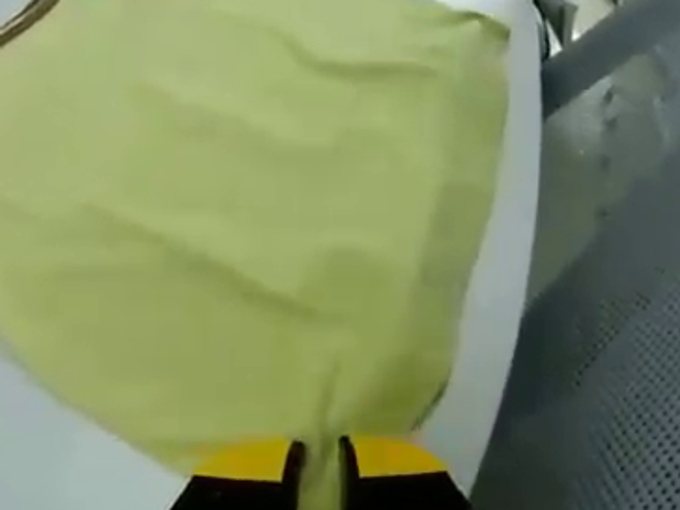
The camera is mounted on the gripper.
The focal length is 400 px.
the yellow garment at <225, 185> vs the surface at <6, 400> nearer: the surface at <6, 400>
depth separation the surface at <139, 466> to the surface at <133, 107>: 3 inches
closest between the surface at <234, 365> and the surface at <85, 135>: the surface at <234, 365>
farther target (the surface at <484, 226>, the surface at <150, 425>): the surface at <484, 226>
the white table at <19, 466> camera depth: 4 inches
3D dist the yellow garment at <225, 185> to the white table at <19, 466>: 6 inches
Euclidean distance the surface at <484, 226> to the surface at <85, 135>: 8 inches
